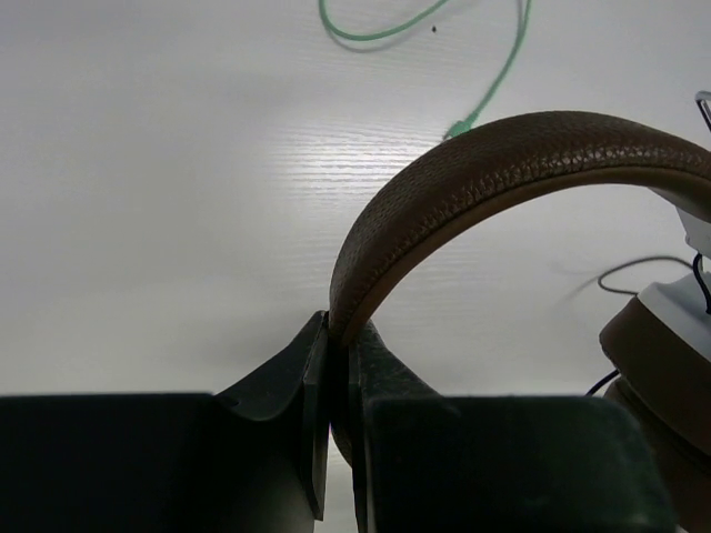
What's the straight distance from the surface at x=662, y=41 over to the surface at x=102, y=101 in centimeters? ~45.5 cm
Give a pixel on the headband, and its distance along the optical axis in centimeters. x=489, y=167, 9.8 cm
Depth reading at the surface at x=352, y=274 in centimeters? ~11.0 cm
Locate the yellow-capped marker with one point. I can't answer that: there isn't a yellow-capped marker in the photo.
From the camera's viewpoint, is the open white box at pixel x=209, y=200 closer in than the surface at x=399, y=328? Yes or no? I can't find the open white box in this picture.
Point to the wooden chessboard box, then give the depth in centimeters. I can't find the wooden chessboard box in this picture.
